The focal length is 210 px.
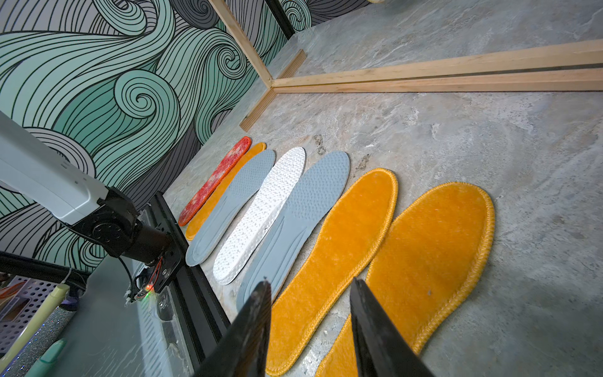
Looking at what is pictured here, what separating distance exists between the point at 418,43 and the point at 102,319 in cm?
81.3

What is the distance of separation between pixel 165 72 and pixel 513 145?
0.817m

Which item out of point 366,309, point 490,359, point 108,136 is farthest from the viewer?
point 108,136

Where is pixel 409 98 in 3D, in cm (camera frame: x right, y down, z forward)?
(14.8, -11.8, 30.6)

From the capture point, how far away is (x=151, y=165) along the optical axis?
0.686 meters

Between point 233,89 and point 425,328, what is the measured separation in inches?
32.77

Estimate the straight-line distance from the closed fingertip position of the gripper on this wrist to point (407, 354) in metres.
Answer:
0.051

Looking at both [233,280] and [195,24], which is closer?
[233,280]

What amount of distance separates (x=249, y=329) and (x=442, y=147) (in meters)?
0.258

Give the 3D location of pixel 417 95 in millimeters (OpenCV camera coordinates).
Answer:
(158, -121, 301)

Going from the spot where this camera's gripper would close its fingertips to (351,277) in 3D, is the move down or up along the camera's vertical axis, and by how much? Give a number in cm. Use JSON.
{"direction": "down", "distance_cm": 3.5}

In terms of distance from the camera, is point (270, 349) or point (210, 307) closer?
point (270, 349)

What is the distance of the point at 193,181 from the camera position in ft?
1.946

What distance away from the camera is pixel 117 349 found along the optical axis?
0.373m

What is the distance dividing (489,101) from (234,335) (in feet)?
1.032

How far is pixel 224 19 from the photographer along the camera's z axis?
1.455ft

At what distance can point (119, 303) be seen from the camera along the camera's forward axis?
45.3 centimetres

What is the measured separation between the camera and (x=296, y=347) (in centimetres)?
20.8

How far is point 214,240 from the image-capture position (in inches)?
14.96

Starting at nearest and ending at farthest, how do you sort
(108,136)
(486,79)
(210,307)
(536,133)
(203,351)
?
(536,133) → (486,79) → (203,351) → (210,307) → (108,136)

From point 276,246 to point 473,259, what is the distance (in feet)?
0.705

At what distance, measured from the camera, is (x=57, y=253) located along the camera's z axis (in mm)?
586

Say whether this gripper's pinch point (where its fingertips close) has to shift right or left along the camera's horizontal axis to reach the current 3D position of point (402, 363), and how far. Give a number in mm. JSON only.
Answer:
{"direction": "right", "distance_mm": 22}

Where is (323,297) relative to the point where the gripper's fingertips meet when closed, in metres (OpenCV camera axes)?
(0.017, 0.056, 0.125)

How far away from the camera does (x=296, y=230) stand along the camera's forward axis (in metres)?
0.288

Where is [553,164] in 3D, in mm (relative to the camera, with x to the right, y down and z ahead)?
(207, -17, 177)

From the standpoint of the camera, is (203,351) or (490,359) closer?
(490,359)
